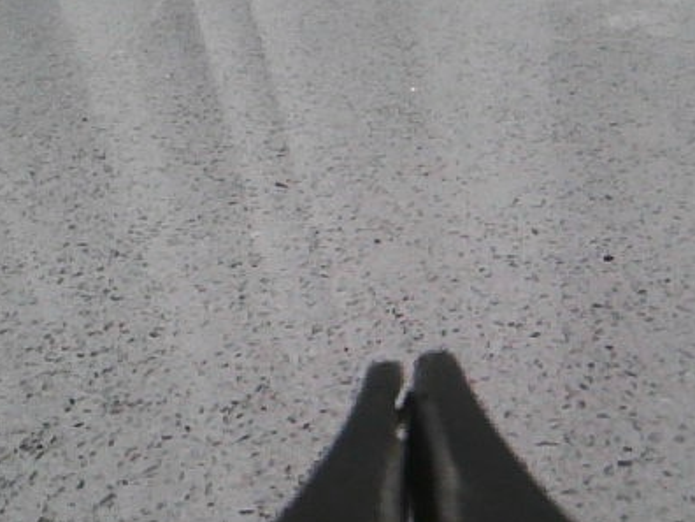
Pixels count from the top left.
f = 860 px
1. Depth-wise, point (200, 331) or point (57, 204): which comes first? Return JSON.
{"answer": "point (200, 331)"}
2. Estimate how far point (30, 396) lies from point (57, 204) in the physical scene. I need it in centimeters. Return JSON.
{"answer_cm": 10.9}
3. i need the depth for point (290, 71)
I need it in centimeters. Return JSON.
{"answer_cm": 42.4}
